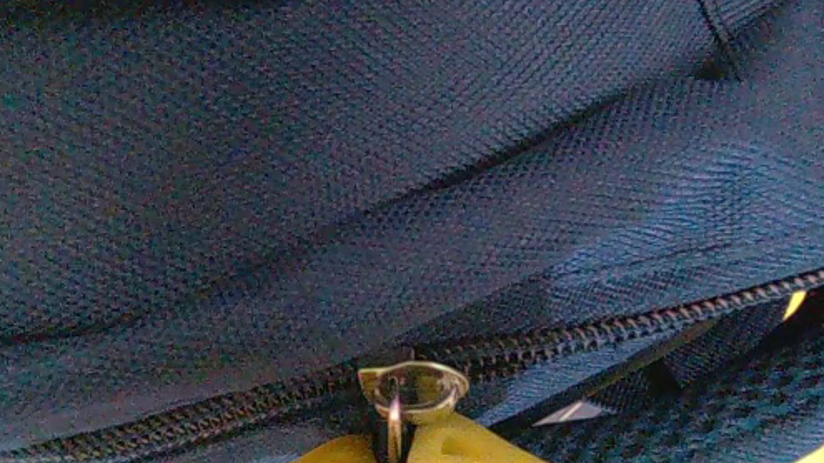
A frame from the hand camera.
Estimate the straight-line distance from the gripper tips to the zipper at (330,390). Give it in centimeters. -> The fingertips are 1.3 centimeters from the zipper at (330,390).
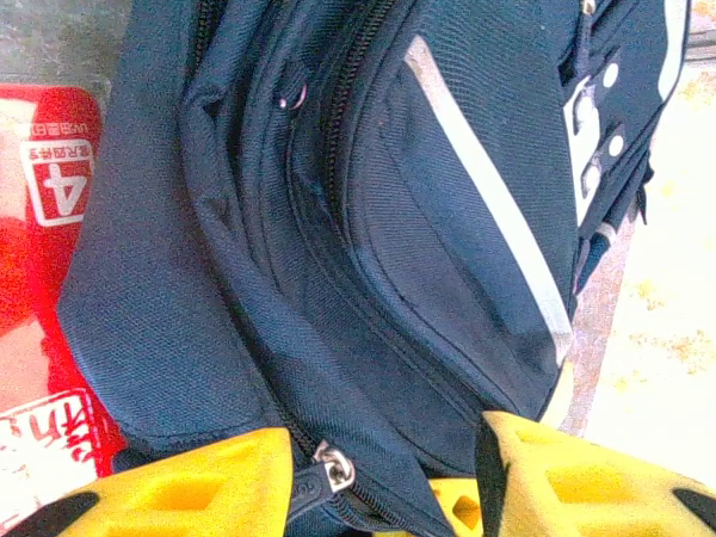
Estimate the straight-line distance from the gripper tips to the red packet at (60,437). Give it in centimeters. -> The fingertips are 10.5 centimeters from the red packet at (60,437).
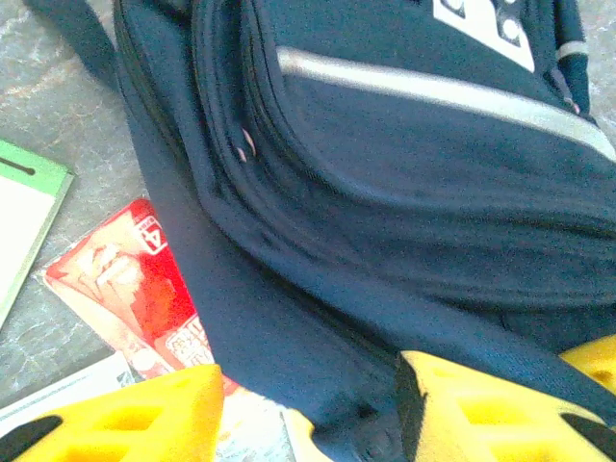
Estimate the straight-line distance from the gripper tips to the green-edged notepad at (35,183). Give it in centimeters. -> The fingertips are 21.4 centimeters from the green-edged notepad at (35,183).
